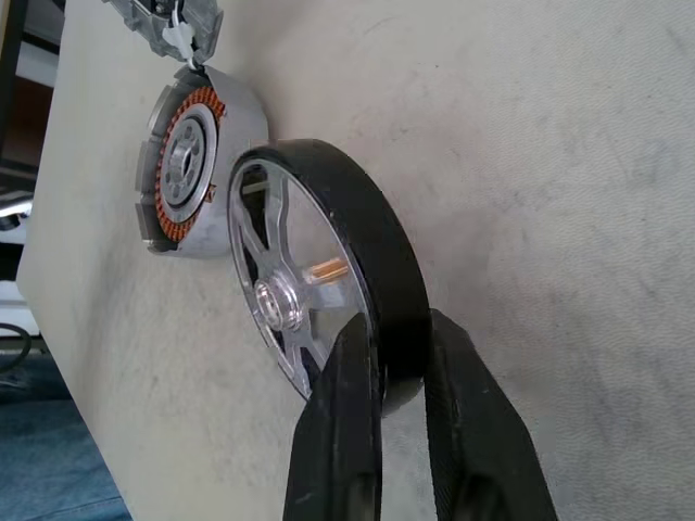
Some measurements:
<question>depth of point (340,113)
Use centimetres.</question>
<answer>About 17.3 centimetres from the camera.</answer>
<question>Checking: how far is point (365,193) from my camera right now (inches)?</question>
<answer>Point (365,193) sits about 3.5 inches away.</answer>
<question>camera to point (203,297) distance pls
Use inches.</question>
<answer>9.5 inches.</answer>
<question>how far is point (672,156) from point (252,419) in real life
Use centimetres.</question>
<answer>That's roughly 18.5 centimetres.</answer>
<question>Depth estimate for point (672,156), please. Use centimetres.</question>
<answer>10.0 centimetres, roughly.</answer>
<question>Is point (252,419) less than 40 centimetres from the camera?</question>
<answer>Yes</answer>
